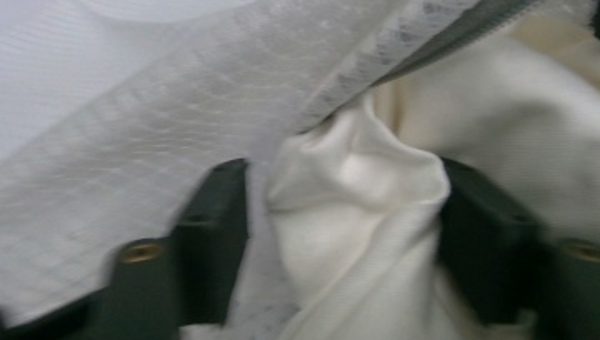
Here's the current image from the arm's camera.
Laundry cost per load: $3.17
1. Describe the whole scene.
Two dark gripper jaws with brass-coloured fasteners reach in from the bottom, with a fold of off-white fabric bunched between them. White mesh material fills the left side, and a grey zipper runs along its edge at the top. More pale fabric lies on the right, and the image is rather blurry.
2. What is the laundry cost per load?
$3.17 per load
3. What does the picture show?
A close-up of dark gripper jaws around a bunched piece of cream fabric, beside white mesh material with a zipper.
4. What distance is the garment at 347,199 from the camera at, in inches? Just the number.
3.7
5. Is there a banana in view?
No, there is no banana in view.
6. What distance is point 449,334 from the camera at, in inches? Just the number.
3.3
